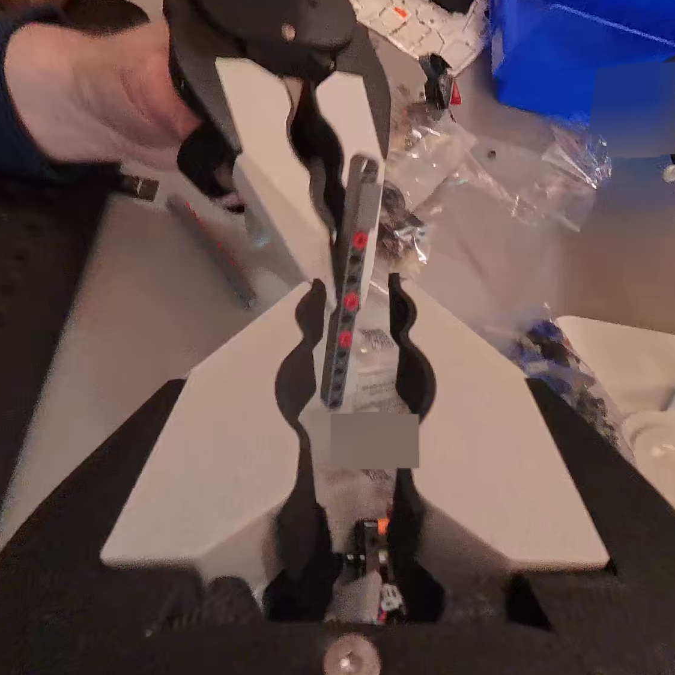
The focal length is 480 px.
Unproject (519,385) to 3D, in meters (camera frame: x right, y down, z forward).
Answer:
(0.035, 0.009, 0.092)

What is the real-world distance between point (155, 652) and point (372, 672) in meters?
0.023

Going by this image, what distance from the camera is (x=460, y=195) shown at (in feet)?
1.344

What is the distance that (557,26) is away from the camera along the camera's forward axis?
1.247 ft

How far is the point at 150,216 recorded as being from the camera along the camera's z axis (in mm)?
348

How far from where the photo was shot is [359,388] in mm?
327

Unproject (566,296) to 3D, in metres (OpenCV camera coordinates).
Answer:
(0.189, -0.034, 0.388)

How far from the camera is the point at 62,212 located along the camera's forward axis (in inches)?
12.45

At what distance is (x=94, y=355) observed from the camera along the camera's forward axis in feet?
0.998

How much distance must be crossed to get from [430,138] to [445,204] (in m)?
0.058

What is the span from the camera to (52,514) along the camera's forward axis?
70 mm

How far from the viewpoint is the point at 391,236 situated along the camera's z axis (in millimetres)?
357

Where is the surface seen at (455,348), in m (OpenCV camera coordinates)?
(0.025, 0.002, 0.101)

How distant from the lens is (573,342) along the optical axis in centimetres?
36.9
